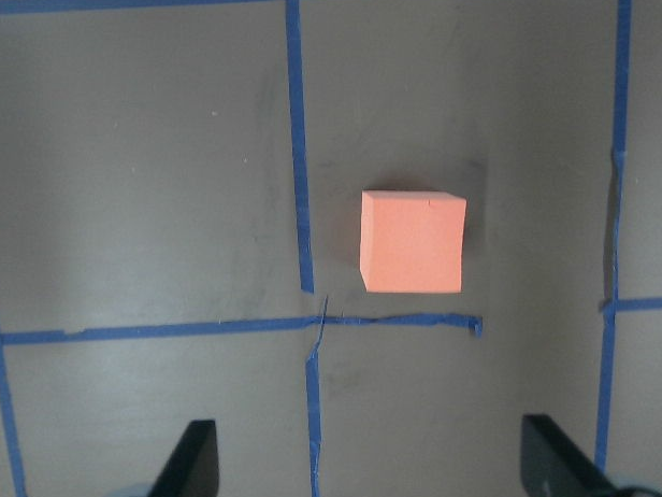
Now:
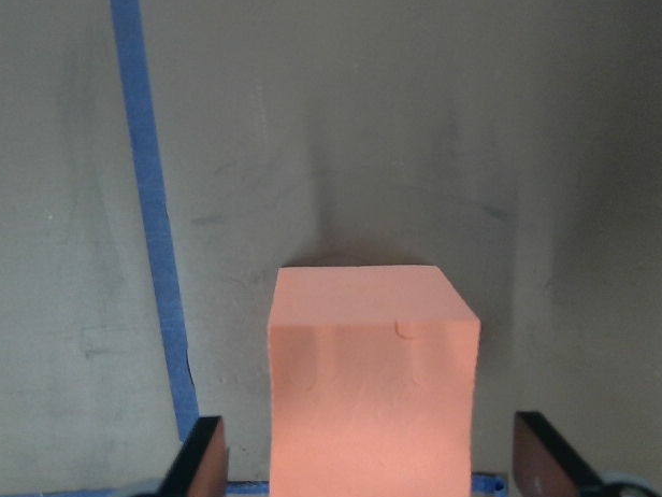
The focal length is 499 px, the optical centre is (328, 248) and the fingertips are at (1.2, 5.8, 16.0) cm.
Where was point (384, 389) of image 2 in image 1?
[419, 235]
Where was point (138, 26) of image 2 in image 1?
[299, 63]
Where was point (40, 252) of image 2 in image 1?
[238, 179]
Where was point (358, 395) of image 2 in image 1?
[408, 237]
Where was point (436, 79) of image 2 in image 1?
[446, 94]
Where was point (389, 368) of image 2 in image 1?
[422, 224]
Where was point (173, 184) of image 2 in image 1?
[310, 145]
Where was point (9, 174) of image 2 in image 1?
[226, 137]
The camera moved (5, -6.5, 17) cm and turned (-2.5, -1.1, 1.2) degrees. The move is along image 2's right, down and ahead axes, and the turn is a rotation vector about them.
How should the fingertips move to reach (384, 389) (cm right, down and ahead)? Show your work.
In image 1: (419, 235)
Lens distortion: small
Corrected for the turn = (419, 235) rotated by (2.5, 1.1, -1.2) degrees = (429, 211)
Disparity in y = 211 - 389 = -178 px
Pixels from centre = 211 - 248 = -37 px
Depth = (focal length * move down - pixels from centre * move ahead) / disparity = (499 * (-6.5) - (-37) * 17) / (-178) = (-3243.5 - (-629)) / (-178) = -2614.5 / (-178) = 14.7 cm
Right of the camera = (x - centre x) * depth / focal length = (384 - 328) * 14.7 / 499 = 1.6 cm
Down from the camera = (y - centre y) * depth / focal length = (389 - 248) * 14.7 / 499 = 4.2 cm
From the fingertips = (right, down, depth) - fingertips = (1.6, 4.2, 14.7) - (1.2, 5.8, 16.0) = (0.4, -1.6, -1.3) cm
Between the fingers? maybe
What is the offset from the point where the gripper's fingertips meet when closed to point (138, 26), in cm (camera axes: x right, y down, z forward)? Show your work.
In image 1: (299, 63)
Lens distortion: small
Corrected for the turn = (299, 63) rotated by (2.5, 1.1, -1.2) degrees = (304, 39)
Disparity in x = 304 - 138 = 166 px
Pixels from centre = 304 - 328 = -24 px
Depth = (focal length * move right - pixels from centre * move ahead) / disparity = (499 * 5 - (-24) * 17) / 166 = (2495 - (-408)) / 166 = 2903 / 166 = 17.5 cm
Right of the camera = (x - centre x) * depth / focal length = (138 - 328) * 17.5 / 499 = -6.7 cm
Down from the camera = (y - centre y) * depth / focal length = (26 - 248) * 17.5 / 499 = -7.8 cm
From the fingertips = (right, down, depth) - fingertips = (-6.7, -7.8, 17.5) - (1.2, 5.8, 16.0) = (-7.9, -13.6, 1.5) cm
Between the fingers? no
